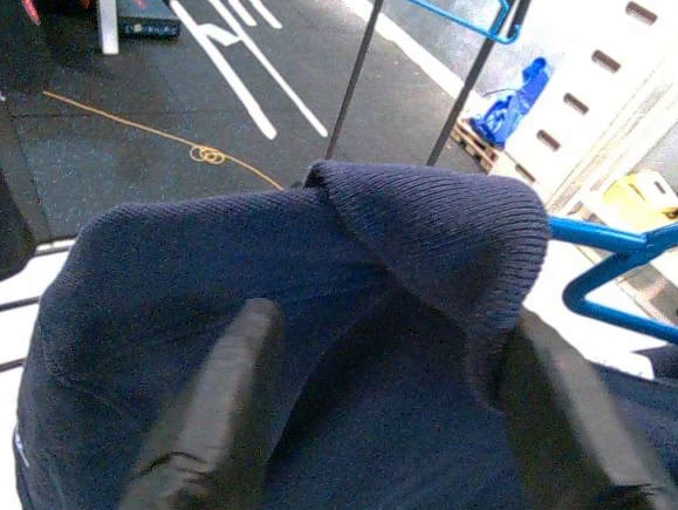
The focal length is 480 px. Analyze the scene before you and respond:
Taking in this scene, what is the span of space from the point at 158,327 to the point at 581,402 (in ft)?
0.316

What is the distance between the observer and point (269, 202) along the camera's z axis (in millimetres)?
108

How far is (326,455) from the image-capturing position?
0.131m

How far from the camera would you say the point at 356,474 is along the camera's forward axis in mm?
130

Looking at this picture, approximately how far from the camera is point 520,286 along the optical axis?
8.0cm

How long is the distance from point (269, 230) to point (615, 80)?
1.713 meters

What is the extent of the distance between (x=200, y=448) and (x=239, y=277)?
0.189 feet

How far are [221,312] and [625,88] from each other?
5.609ft

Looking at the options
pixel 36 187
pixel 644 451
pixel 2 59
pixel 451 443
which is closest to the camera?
pixel 644 451

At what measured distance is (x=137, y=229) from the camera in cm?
11.0

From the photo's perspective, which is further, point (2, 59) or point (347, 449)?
point (2, 59)

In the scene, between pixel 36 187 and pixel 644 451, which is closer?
pixel 644 451

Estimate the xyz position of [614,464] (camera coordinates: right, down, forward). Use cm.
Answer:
(3.6, 2.8, 6.1)

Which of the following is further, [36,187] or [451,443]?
[36,187]

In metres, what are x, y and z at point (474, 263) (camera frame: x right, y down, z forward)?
(0.025, 0.001, 0.085)

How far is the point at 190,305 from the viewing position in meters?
0.118

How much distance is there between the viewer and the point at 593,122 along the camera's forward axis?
60.33 inches

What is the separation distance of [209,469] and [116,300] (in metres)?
0.067

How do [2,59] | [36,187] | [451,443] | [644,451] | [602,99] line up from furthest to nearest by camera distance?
1. [602,99]
2. [36,187]
3. [2,59]
4. [451,443]
5. [644,451]

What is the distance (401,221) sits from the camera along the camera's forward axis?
0.095 meters

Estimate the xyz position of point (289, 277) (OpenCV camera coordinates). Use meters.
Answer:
(-0.012, 0.005, 0.116)

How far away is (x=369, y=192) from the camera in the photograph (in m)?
0.101
